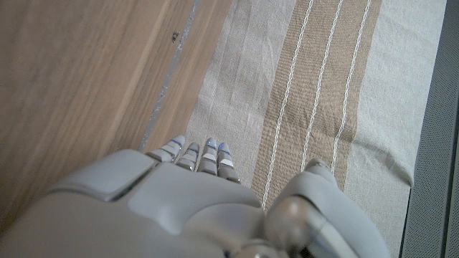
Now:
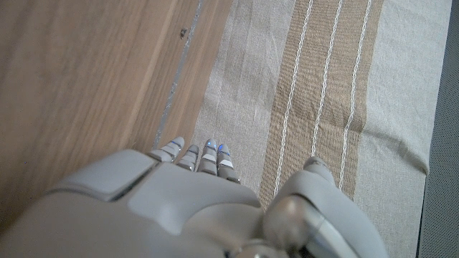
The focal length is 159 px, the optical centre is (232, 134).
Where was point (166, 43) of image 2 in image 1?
[156, 47]
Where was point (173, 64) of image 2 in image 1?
[164, 68]
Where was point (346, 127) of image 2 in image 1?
[337, 137]
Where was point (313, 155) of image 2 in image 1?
[303, 162]
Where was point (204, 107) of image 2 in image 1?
[197, 109]
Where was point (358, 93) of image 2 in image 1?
[350, 104]
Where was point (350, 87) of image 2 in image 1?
[342, 98]
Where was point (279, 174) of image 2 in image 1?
[269, 180]
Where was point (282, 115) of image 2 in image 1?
[275, 121]
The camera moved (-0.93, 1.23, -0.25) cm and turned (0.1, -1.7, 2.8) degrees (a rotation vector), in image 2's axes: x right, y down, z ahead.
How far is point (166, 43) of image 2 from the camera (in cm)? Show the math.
Same point in image 1: (156, 47)
Lens distortion: small, but non-square pixels can throw off triangulation
Depth: about 20.3 cm
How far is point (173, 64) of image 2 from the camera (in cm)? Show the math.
Same point in image 1: (164, 68)
Lens distortion: small, but non-square pixels can throw off triangulation
Depth: about 24.2 cm
